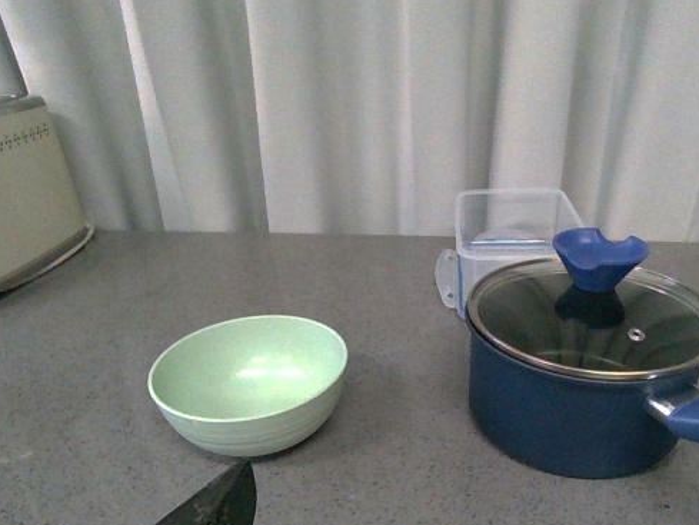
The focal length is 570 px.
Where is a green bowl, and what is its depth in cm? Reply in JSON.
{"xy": [250, 385], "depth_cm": 45.2}
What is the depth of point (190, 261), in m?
0.704
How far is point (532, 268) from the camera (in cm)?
44.6
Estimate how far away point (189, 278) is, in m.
0.662
